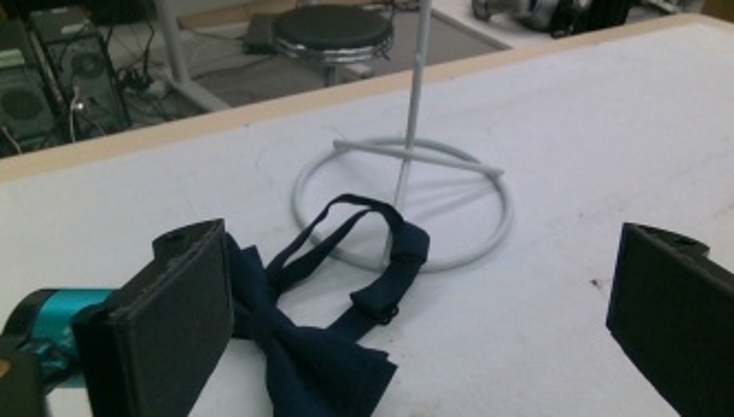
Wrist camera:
From the lens, the surface at (543,413) is about 19.4 cm away.
Measured from the camera, the closer of the surface at (18,16) and the surface at (29,228) is the surface at (29,228).
Going straight from the surface at (18,16) to the surface at (120,14) covers 41.2 cm.
